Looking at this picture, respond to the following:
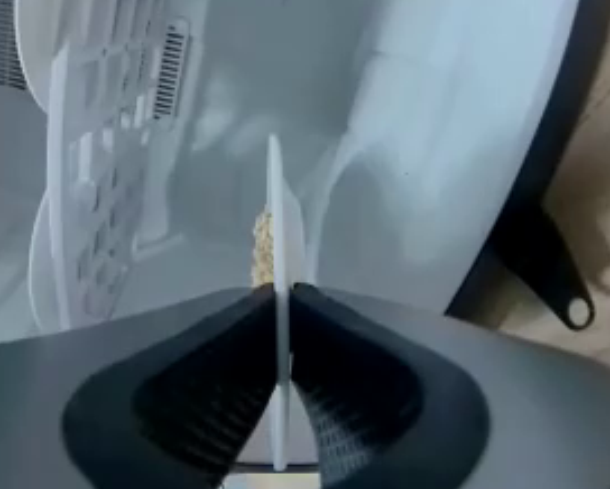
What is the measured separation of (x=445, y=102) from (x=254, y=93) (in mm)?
184

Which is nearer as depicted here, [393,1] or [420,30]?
[420,30]

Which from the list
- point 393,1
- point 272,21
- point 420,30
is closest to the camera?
point 420,30

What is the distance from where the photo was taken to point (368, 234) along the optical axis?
0.217 meters

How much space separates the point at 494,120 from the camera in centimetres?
11.7

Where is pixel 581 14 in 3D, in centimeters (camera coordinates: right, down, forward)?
(10.3, -7.2, 8.3)

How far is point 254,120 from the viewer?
0.290 meters

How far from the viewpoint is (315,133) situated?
30.3cm

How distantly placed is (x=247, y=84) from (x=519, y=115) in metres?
0.229

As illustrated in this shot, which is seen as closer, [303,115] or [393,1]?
[393,1]

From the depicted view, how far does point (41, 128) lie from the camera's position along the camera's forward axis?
0.265 metres

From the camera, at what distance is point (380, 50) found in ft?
0.700

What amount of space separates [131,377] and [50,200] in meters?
0.113

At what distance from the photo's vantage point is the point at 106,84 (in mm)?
144

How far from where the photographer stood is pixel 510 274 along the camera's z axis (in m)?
0.154

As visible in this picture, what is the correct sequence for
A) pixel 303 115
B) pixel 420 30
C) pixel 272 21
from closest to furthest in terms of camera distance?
pixel 420 30 → pixel 272 21 → pixel 303 115

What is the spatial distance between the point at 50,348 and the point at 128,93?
0.567 ft

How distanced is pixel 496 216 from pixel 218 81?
24.4 centimetres

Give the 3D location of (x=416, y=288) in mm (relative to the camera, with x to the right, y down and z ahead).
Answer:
(52, 22, 166)

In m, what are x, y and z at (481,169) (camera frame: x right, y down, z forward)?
(0.071, -0.026, 0.126)

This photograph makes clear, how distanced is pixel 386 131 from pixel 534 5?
119 millimetres

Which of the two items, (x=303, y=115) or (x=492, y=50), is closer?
(x=492, y=50)

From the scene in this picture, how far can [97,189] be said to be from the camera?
0.587 feet
